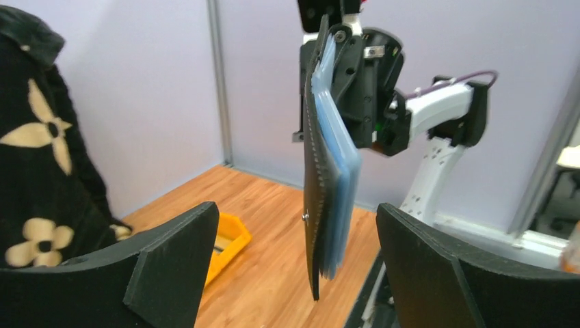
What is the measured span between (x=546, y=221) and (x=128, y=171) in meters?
2.786

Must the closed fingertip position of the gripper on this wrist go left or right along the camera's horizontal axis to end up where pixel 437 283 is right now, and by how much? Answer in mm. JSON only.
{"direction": "right", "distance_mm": 39}

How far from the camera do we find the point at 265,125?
3.620ft

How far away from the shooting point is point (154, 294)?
84mm

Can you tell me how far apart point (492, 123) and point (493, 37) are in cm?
20.4

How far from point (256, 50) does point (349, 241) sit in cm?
68.4

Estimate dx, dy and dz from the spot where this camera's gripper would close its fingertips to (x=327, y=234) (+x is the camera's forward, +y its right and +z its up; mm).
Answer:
(-19, 15, -11)

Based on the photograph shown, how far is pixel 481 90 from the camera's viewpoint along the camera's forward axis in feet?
1.615

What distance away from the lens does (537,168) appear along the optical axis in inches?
28.65

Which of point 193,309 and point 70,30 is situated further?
point 70,30

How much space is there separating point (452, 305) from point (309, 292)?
62.6 centimetres

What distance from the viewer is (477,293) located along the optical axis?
6.2 centimetres

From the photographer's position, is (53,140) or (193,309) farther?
(53,140)

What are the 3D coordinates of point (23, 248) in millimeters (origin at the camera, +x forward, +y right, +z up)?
(485, -451, -135)

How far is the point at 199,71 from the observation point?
1027 mm

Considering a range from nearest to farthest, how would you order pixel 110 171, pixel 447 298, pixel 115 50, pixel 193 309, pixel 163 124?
pixel 447 298, pixel 193 309, pixel 115 50, pixel 110 171, pixel 163 124

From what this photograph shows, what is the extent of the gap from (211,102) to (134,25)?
0.368 metres

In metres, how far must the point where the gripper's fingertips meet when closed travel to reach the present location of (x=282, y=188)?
0.892

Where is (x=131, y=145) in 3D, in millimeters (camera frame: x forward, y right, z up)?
(864, -482, 64)

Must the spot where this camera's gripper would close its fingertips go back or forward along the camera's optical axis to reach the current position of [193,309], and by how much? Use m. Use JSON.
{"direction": "back", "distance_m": 0.033}

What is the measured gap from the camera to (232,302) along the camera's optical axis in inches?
24.60

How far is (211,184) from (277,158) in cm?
26.3

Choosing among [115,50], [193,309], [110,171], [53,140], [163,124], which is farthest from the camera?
[163,124]

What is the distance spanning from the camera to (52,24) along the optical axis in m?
0.642

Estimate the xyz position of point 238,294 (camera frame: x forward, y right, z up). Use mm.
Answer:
(641, -124, -279)

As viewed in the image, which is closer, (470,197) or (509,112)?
(509,112)

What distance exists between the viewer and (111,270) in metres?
0.064
